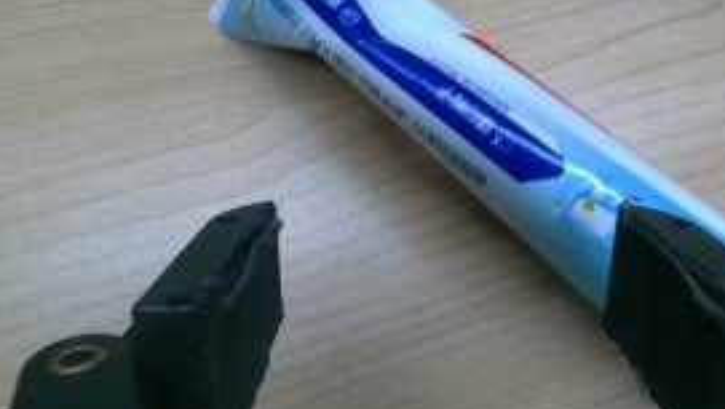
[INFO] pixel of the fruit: not in view
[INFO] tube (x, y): <426, 92>
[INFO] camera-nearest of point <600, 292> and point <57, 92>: point <600, 292>
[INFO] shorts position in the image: shorts not visible
